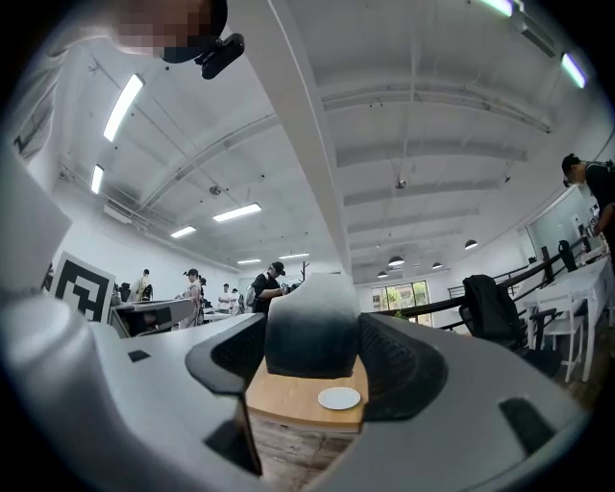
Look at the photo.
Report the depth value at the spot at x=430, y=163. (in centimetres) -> The camera is 264 centimetres from the spot at x=430, y=163.
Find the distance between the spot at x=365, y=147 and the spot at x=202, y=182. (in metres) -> roughly 3.80 metres
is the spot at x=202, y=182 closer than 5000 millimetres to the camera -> Yep.
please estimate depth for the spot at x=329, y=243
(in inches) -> Estimated at 265 inches.
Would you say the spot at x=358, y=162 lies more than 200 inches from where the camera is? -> Nope.
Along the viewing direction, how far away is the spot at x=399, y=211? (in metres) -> Its depth is about 4.43 metres.
